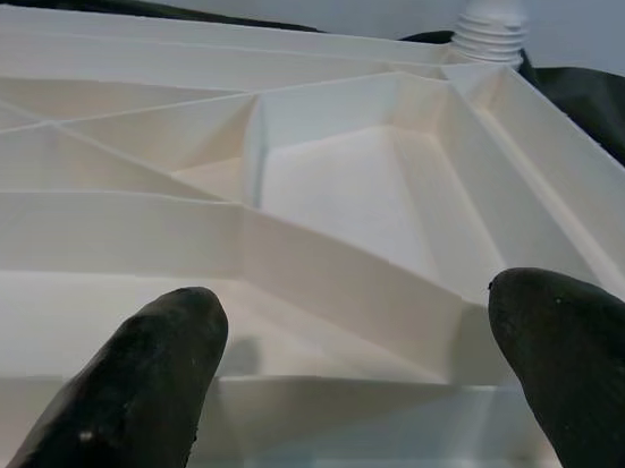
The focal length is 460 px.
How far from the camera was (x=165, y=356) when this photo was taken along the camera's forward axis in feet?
0.239

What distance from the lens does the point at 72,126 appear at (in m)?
0.178

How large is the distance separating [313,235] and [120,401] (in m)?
0.093

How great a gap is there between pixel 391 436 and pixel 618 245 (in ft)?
0.400

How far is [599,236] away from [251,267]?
0.138 meters

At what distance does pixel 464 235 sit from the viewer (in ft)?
0.645

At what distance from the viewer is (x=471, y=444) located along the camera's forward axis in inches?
5.07

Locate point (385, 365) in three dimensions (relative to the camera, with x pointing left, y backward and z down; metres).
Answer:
(-0.022, -0.138, 0.040)

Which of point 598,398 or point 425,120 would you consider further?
point 425,120

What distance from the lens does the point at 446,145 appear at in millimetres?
252

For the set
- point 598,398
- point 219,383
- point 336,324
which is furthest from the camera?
point 336,324

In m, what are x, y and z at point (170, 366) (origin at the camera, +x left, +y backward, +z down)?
(0.023, -0.073, 0.021)

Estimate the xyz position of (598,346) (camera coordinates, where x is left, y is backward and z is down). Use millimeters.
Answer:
(-43, -68, 17)

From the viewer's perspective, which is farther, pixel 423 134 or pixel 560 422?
pixel 423 134

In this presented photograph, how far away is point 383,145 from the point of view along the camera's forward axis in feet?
0.826

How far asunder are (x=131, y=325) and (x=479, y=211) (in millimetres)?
171

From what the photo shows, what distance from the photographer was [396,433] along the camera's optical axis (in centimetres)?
12.5

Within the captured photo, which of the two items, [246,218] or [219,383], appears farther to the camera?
[246,218]

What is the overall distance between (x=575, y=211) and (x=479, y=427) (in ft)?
0.376

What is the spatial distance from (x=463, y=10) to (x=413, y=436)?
1.040ft

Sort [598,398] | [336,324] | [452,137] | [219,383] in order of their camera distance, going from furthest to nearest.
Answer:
[452,137] > [336,324] > [219,383] > [598,398]

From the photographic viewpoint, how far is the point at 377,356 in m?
0.141

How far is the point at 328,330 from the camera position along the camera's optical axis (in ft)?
0.484
